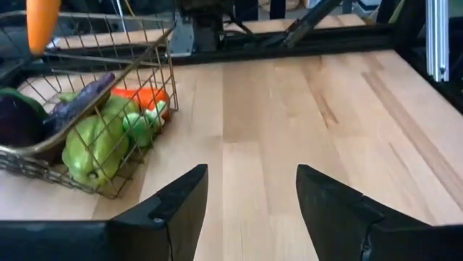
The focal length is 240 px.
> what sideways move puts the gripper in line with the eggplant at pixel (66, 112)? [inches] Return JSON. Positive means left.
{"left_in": 8.5}
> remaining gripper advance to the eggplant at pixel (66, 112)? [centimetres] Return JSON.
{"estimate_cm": 17.9}
